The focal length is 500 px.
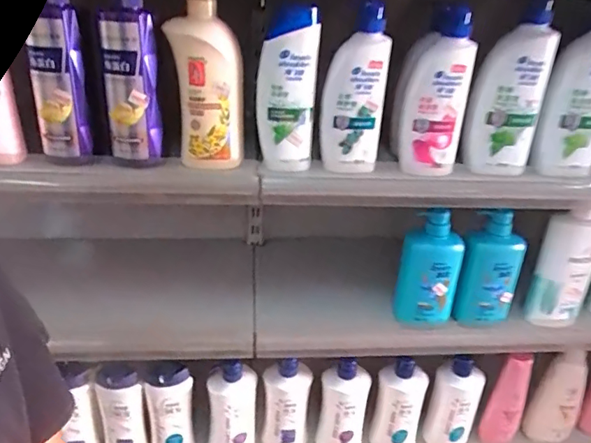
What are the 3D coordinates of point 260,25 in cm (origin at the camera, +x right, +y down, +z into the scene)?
(-5.9, -33.1, 83.4)

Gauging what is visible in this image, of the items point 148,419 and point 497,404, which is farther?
point 497,404

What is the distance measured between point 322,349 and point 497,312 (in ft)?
0.995

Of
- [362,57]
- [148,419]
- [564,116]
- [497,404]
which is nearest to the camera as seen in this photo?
[362,57]

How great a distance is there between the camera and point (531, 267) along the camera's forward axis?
882 mm

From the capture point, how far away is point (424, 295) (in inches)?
32.01

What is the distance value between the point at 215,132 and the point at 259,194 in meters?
0.099

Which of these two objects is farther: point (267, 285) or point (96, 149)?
point (267, 285)

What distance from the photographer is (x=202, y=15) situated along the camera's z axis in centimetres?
59.3

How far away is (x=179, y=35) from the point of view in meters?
0.589

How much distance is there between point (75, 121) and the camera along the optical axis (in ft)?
2.063

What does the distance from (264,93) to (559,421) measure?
919mm

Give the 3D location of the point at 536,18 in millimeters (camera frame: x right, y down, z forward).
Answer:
(342, -288, 691)

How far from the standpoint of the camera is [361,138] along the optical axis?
2.189 ft

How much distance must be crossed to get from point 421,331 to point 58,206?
0.709m

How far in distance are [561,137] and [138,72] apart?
60.0cm

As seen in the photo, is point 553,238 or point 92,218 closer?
point 553,238

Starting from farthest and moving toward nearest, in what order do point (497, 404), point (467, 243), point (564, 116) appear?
point (497, 404) → point (467, 243) → point (564, 116)

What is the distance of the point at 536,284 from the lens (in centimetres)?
88.5

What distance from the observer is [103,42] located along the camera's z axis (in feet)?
1.945

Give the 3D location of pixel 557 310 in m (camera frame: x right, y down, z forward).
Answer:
(0.459, 0.156, 0.867)

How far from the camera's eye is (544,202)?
2.375 ft

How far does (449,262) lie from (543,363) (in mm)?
412
